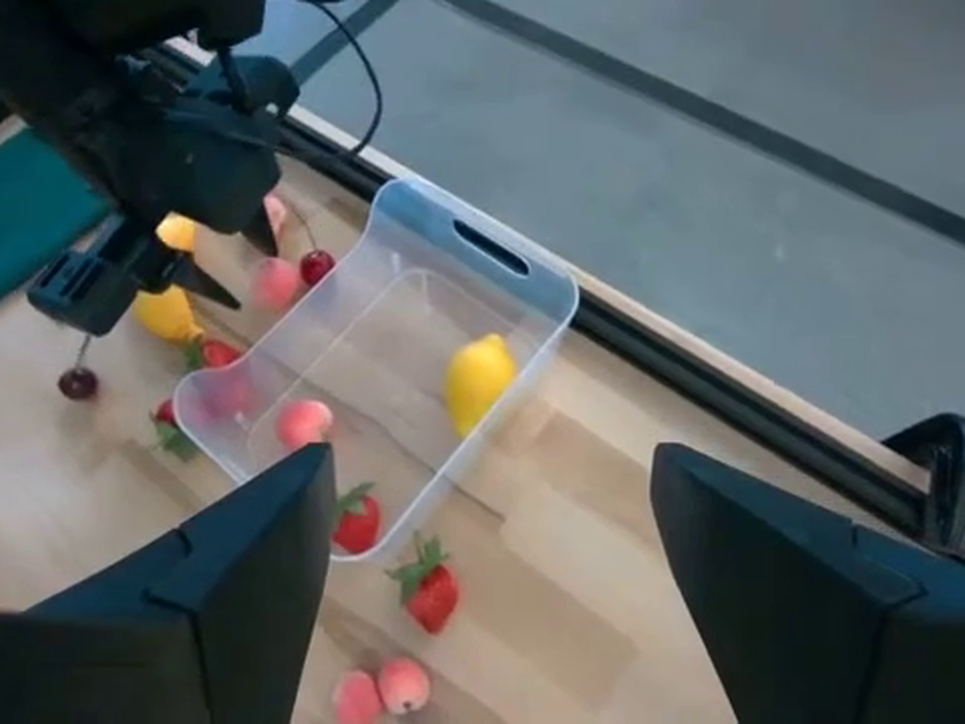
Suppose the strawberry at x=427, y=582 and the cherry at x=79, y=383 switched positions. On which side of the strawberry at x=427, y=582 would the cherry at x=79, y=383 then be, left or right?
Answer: right
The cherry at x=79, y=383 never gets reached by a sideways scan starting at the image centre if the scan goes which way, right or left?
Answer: right
